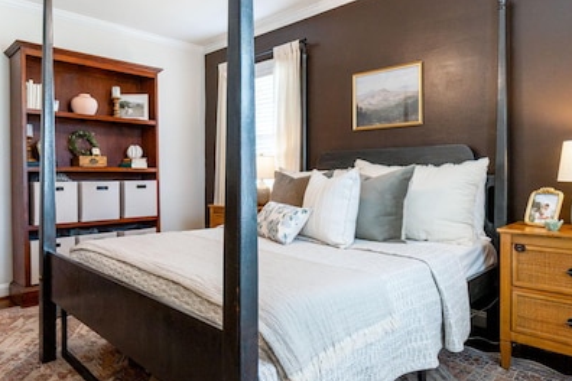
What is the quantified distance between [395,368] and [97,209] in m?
2.88

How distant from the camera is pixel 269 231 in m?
2.41

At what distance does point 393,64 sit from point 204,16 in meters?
1.84

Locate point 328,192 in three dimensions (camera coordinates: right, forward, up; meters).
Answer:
(0.23, 2.39, -0.01)

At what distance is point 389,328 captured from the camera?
160cm

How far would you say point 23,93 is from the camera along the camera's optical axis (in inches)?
121

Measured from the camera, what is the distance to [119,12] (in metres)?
3.72

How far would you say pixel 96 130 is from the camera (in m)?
3.94

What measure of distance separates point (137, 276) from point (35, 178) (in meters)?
2.34

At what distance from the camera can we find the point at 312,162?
12.4 ft

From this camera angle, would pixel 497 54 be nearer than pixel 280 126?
Yes

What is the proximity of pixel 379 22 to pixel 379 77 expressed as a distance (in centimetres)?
43

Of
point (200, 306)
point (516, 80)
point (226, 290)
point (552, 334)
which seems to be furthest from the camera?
point (516, 80)

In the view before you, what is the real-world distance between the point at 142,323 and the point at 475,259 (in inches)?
71.0

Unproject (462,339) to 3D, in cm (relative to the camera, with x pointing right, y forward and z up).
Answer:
(81, 200, -70)

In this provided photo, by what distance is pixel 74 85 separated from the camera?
380 centimetres

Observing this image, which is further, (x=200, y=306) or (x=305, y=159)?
(x=305, y=159)

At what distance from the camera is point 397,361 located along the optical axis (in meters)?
1.65

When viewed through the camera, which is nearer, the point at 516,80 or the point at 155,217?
the point at 516,80

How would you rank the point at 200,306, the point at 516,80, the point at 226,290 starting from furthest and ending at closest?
1. the point at 516,80
2. the point at 200,306
3. the point at 226,290

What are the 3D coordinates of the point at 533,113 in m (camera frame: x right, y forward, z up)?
(1.49, 2.72, 0.47)

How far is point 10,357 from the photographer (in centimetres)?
217

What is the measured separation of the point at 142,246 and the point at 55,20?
275 cm
